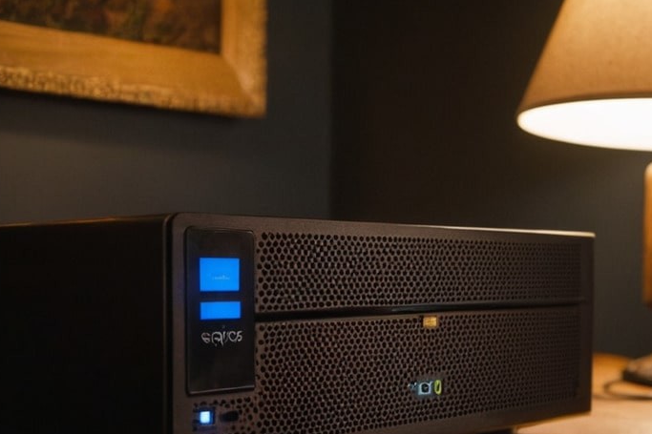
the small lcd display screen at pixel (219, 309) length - 4.0 inches
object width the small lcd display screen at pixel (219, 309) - 1.7 inches
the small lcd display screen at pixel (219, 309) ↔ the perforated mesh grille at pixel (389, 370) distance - 6.2 inches
